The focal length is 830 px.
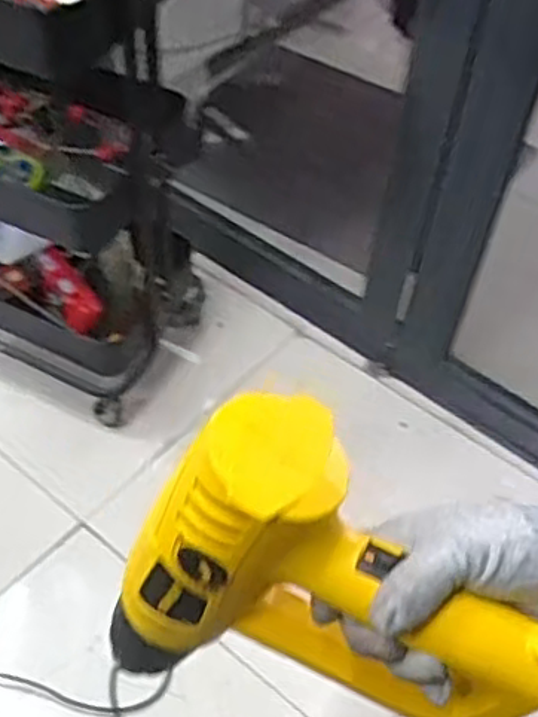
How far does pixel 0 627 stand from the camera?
4.265 feet

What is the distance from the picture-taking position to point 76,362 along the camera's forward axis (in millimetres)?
1493

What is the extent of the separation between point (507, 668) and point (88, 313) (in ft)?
4.038

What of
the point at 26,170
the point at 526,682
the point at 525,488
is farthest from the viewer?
the point at 525,488

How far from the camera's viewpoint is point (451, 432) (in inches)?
62.68

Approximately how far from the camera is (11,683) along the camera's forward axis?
1.204 meters

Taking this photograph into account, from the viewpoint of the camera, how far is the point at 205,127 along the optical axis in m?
2.006

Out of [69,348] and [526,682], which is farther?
[69,348]

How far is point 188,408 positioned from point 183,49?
98.0 cm

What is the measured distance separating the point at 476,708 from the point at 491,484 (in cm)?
118.2

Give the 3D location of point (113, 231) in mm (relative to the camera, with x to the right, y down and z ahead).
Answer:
(-287, -226, 1540)

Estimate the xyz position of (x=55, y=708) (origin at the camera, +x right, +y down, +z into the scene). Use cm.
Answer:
(-32.6, 53.6, 118.6)

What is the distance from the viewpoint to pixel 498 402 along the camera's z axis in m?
1.563

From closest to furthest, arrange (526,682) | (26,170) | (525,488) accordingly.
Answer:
1. (526,682)
2. (26,170)
3. (525,488)

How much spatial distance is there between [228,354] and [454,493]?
0.511 meters

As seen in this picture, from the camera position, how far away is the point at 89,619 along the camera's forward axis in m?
1.347

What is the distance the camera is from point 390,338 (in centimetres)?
164.6

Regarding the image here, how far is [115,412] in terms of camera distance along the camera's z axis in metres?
1.552

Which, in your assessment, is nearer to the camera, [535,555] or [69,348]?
[535,555]

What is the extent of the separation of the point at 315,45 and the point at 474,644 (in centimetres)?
241.8

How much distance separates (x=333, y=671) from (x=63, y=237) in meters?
0.997

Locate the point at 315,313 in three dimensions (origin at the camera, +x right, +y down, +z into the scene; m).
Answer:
(0.090, -0.084, 1.737)

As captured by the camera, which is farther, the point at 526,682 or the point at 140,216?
the point at 140,216
